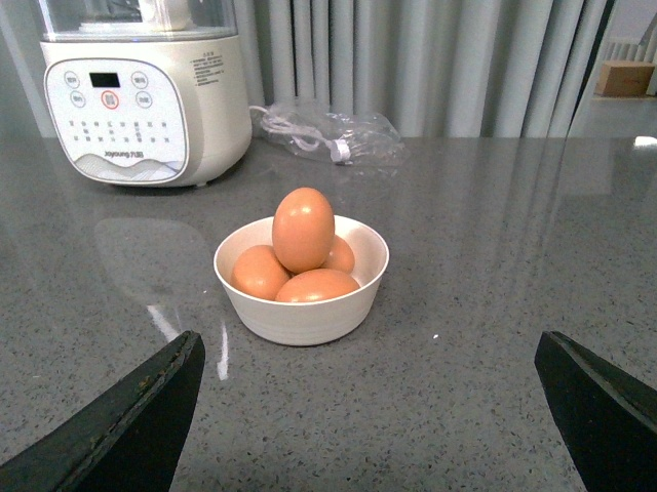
So how far away from us is the egg at pixel (303, 228) in this picture? Answer: 25.7 centimetres.
At which pixel can you see a white bowl, and how far away, in cm? Answer: (303, 318), 23.7 centimetres
between the grey counter at pixel (493, 308) and the point at (442, 234) which is further from camera Answer: The point at (442, 234).
Would you say the point at (348, 30) is behind the point at (172, 435), depth-wise, from the camera's view? Answer: Yep.
